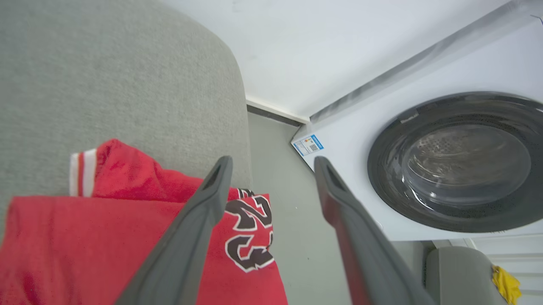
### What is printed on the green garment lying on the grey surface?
The garment is red rather than green, and it bears black markings with white outlines that resemble numerals.

### Measure the straight-line distance from the spot at column 441, row 58 to the point seen at column 106, row 76.
Close to 67.4 centimeters.

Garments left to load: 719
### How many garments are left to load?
719 garments

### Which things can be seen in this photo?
Red garment, grey upholstered surface, washing machine, yellow cloth, gripper fingers

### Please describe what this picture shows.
Two gripper fingers are positioned over a red garment on a grey upholstered surface, with a white front-loading washing machine with a dark round door nearby.

